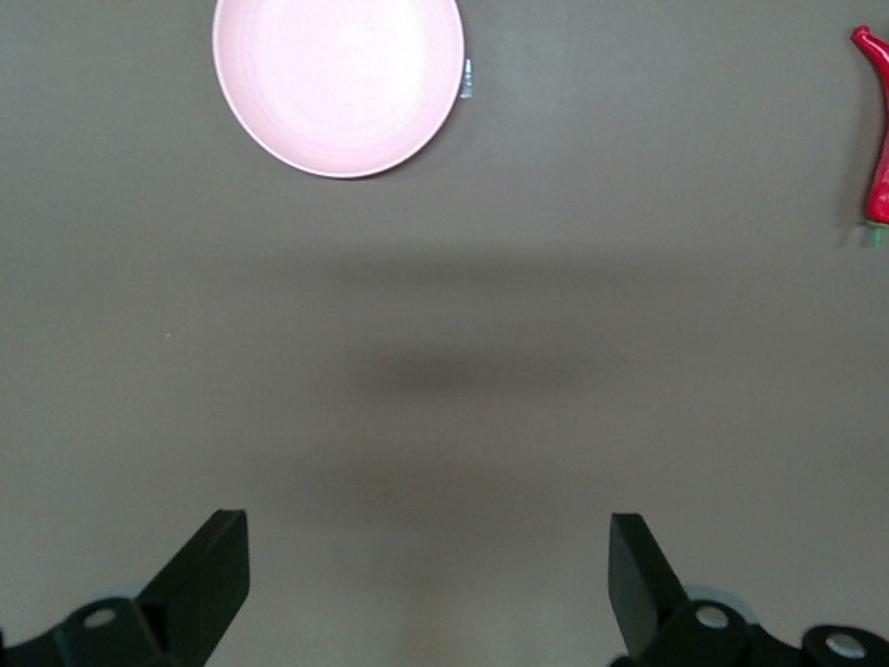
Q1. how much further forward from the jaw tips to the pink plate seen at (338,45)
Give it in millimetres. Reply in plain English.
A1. Along the tool axis, the pink plate sits beyond the tool tip by 359 mm.

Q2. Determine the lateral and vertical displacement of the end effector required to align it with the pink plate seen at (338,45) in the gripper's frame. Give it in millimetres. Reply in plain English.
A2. The in-plane displacement from the gripper axis to the pink plate seen at (338,45) amounts to 98 mm to the left and 234 mm up.

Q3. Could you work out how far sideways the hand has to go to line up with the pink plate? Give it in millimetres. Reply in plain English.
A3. I need to move sideways to line up with the pink plate, and the move is 98 mm to the left.

